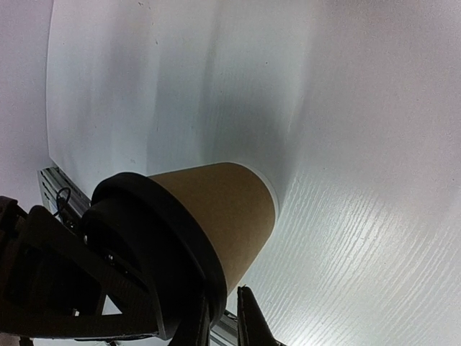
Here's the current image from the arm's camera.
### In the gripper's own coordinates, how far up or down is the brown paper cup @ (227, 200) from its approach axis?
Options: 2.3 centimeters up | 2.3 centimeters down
2.3 centimeters up

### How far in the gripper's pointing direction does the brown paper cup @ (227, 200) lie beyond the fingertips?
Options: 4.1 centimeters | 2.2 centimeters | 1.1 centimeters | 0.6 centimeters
4.1 centimeters

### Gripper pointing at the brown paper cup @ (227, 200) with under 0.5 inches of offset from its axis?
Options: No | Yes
No

